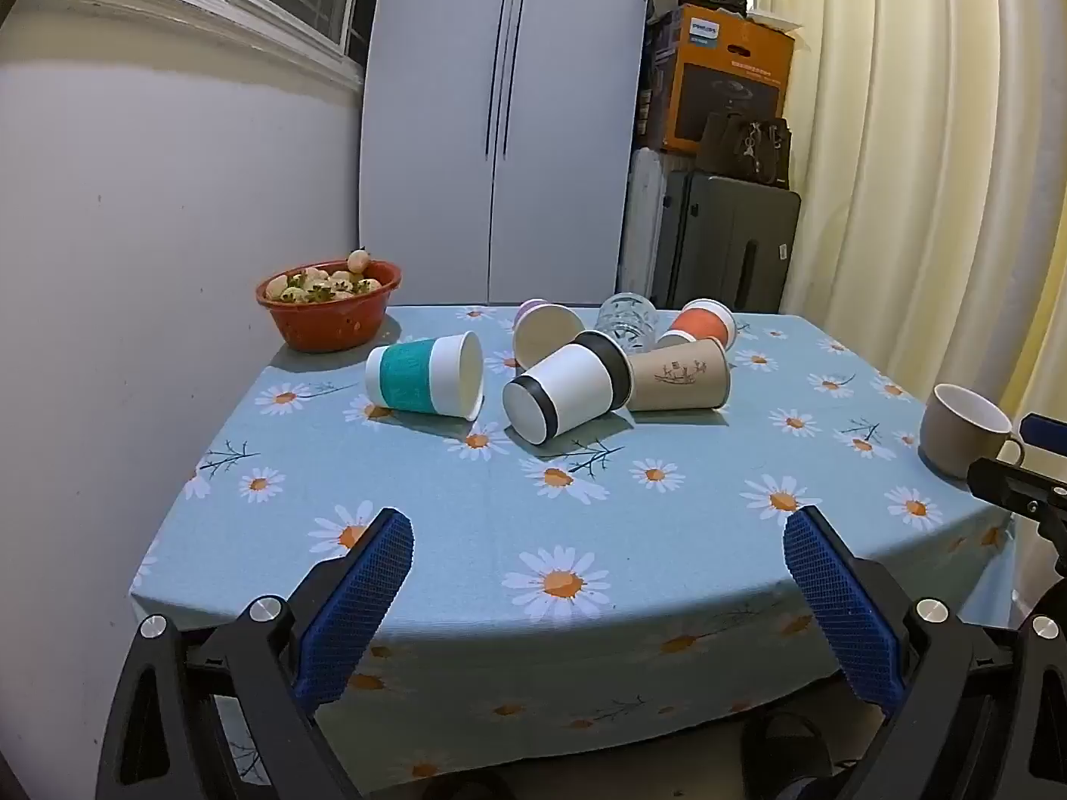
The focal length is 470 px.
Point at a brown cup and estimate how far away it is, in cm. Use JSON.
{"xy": [681, 377], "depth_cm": 41.2}
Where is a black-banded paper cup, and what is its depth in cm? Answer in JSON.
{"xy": [584, 380], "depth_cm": 37.1}
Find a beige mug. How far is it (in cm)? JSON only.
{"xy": [962, 427], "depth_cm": 34.4}
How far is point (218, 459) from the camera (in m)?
0.284
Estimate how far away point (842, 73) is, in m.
1.045
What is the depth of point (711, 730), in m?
0.504
